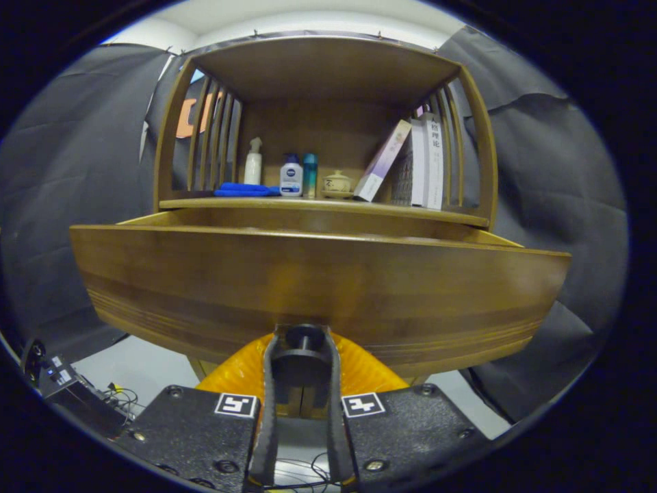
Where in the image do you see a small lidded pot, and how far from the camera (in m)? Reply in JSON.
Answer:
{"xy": [337, 183], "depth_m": 0.529}

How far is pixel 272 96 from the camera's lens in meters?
0.496

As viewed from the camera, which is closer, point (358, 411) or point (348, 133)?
point (358, 411)

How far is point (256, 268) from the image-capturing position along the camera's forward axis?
0.139 meters

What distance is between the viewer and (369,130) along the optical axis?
56.1cm

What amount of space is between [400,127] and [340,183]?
226 mm

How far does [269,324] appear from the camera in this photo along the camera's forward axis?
0.479 ft

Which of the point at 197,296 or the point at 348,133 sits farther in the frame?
the point at 348,133

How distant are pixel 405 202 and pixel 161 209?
0.504m

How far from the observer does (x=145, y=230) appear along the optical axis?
128 mm

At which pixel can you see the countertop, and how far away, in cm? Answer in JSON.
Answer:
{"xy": [430, 213], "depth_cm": 27.9}

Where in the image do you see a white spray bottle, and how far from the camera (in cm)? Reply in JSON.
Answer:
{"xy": [252, 162], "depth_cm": 54.0}

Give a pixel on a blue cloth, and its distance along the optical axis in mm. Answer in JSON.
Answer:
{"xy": [244, 190], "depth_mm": 468}

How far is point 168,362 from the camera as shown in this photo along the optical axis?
494mm

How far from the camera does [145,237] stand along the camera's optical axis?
12.9 cm

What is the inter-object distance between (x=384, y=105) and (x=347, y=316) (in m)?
0.701

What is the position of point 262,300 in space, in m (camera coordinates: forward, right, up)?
(0.144, -0.045, -0.043)

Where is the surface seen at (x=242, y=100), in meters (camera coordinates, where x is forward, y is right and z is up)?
(0.493, -0.247, 0.522)

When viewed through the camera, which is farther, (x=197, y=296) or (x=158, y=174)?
(x=158, y=174)

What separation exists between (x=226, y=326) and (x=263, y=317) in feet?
0.116

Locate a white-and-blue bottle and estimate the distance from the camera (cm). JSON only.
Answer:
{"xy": [291, 177], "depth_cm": 55.9}

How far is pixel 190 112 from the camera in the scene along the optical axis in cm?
72.6
